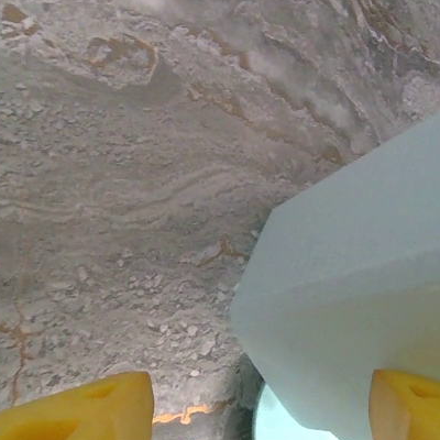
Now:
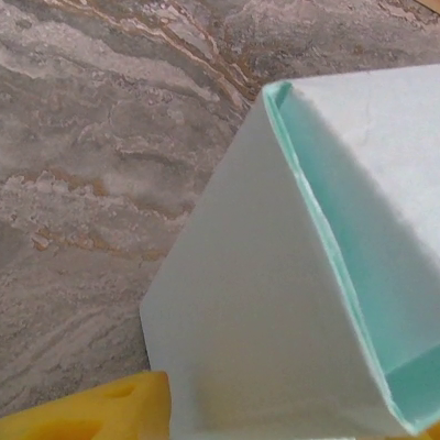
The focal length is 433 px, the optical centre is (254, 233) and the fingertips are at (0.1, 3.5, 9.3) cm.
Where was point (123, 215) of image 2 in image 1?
[259, 92]
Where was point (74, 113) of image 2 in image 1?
out of view
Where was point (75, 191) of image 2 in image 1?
[225, 58]
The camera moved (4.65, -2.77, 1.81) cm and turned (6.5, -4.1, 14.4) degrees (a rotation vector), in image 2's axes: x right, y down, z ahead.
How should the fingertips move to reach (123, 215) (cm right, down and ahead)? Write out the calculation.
Match in image 1: (259, 92)
Lens distortion: small
Corrected for the turn = (259, 92) rotated by (-6.5, 4.1, -14.4) degrees = (261, 143)
Disparity in x = 261 - 123 = 138 px
Pixels from centre = 261 - 254 = 7 px
Depth = (focal length * move right - pixels from centre * move ahead) / disparity = (433 * 4.65 - 7 * 1.81) / 138 = (2013.45 - 12.67) / 138 = 2000.78 / 138 = 14.5 cm
Right of the camera = (x - centre x) * depth / focal length = (123 - 254) * 14.5 / 433 = -4.4 cm
Down from the camera = (y - centre y) * depth / focal length = (215 - 233) * 14.5 / 433 = -0.6 cm
Offset = (right, down, depth) - fingertips = (-4.4, -0.6, 14.5) - (0.1, 3.5, 9.3) = (-4.5, -4.1, 5.2) cm
Between the fingers? no
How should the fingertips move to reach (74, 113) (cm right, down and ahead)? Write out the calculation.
Match in image 1: out of view, so can't triangulate
Depth by eye ~ 14.8 cm
Right of the camera = (x - centre x) * depth / focal length = (74 - 254) * 14.8 / 433 = -6.2 cm
Down from the camera = (y - centre y) * depth / focal length = (113 - 233) * 14.8 / 433 = -4.1 cm
Offset = (right, down, depth) - fingertips = (-6.2, -4.1, 14.8) - (0.1, 3.5, 9.3) = (-6.3, -7.6, 5.5) cm
Between the fingers? no
